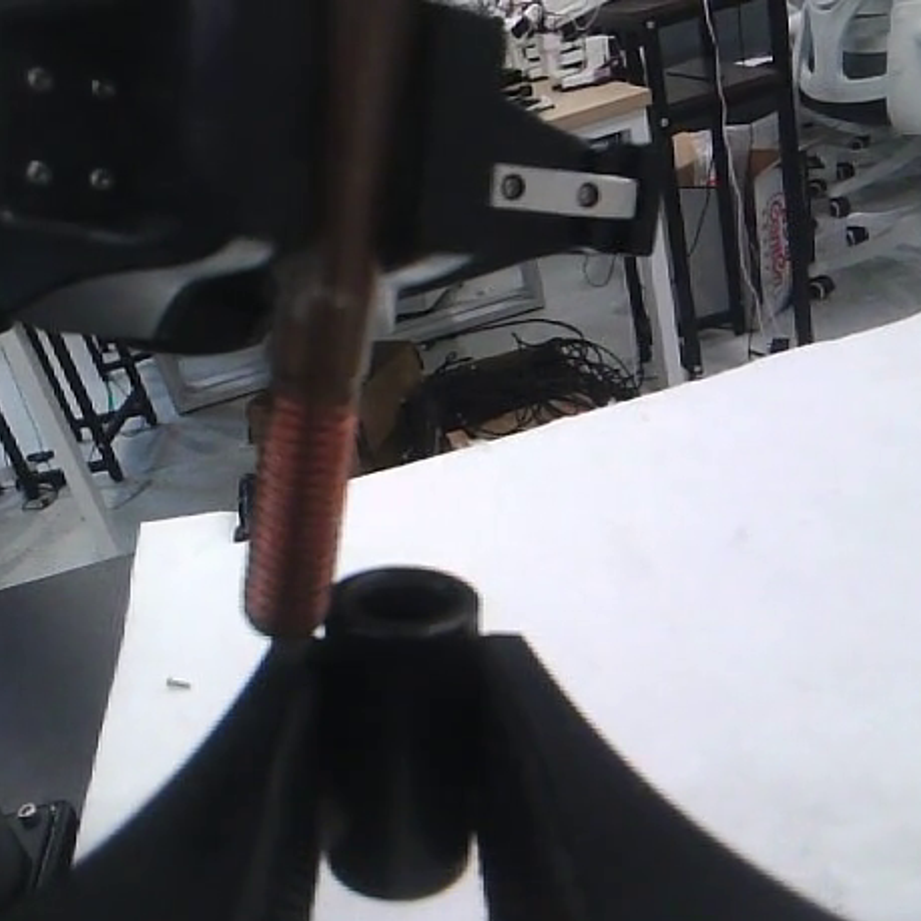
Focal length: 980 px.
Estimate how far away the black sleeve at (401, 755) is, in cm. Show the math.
Real size ≈ 3.7 cm
Edge pixels: (401, 566), (401, 899)
Size in pixels = 899 − 566 = 333 px
Depth = focal length × real size ÷ size in pixels = 980 × 3.7 ÷ 333 = 10.9 cm
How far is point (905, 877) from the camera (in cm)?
33.9
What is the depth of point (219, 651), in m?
0.561
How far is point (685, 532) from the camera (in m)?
0.547
